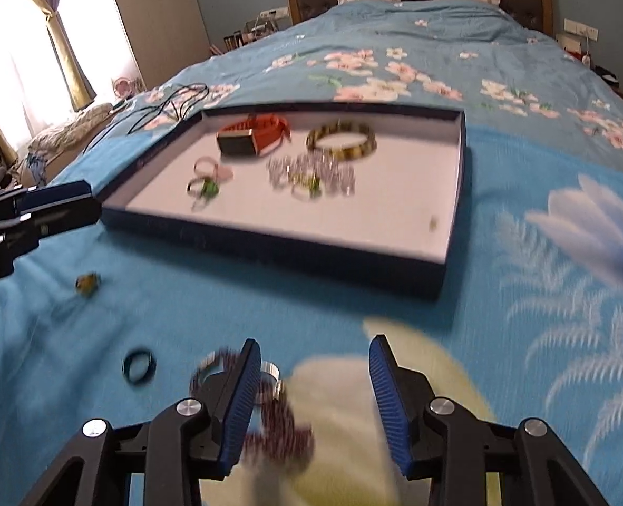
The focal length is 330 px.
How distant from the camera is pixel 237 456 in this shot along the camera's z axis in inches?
2.86

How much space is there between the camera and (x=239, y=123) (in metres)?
0.321

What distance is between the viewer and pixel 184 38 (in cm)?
215.1

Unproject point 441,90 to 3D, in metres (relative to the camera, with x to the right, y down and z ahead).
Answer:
(0.256, -0.323, 0.546)

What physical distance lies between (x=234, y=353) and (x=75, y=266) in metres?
0.194

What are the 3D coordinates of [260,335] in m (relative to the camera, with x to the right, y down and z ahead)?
(-0.026, 0.042, 0.159)

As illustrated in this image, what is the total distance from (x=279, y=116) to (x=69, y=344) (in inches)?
11.25

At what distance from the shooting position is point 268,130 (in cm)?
28.5

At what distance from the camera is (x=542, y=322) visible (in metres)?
0.131

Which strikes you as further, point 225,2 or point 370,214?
point 225,2

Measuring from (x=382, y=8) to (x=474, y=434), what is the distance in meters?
1.985

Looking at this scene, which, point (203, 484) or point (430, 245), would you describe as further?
point (430, 245)

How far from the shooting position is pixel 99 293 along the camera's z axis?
0.204m

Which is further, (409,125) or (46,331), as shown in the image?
(409,125)

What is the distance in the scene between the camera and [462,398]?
11.7 centimetres

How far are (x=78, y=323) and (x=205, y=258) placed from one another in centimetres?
11.2

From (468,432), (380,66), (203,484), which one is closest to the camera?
(468,432)

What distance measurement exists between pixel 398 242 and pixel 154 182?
0.836ft

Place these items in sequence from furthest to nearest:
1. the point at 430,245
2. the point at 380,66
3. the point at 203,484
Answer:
1. the point at 380,66
2. the point at 430,245
3. the point at 203,484

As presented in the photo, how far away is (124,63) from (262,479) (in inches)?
109.08

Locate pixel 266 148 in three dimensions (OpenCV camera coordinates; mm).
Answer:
(-43, -100, 297)

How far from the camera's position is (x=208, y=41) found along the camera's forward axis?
239.5cm

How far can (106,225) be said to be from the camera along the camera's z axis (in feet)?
0.847
